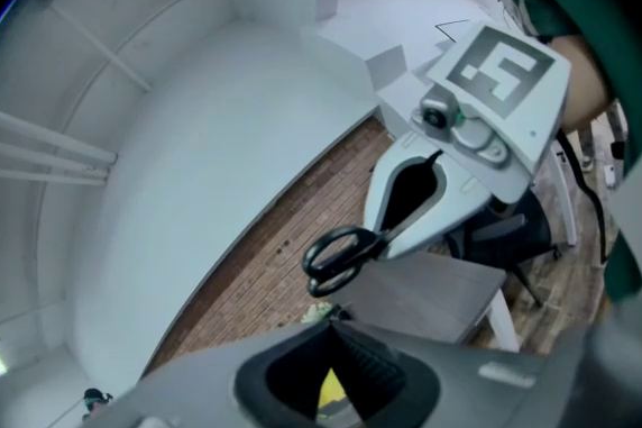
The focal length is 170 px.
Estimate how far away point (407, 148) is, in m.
0.13
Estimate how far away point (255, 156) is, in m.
0.90
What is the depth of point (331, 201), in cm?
107.3
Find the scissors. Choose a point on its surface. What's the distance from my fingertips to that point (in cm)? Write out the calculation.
Where the fingertips would meet: at (332, 315), depth: about 11.0 cm
Scissors: at (329, 275), depth: about 12.3 cm
Forward = object depth - fingertip depth = 12.3 - 11.0 = 1.3 cm
Right of the fingertips: about -0.1 cm
Down from the fingertips: about -2.5 cm
Straight-line distance = sqrt(forward^2 + right^2 + down^2) = sqrt(1.3^2 + (-0.1)^2 + (-2.5)^2) = 2.8 cm
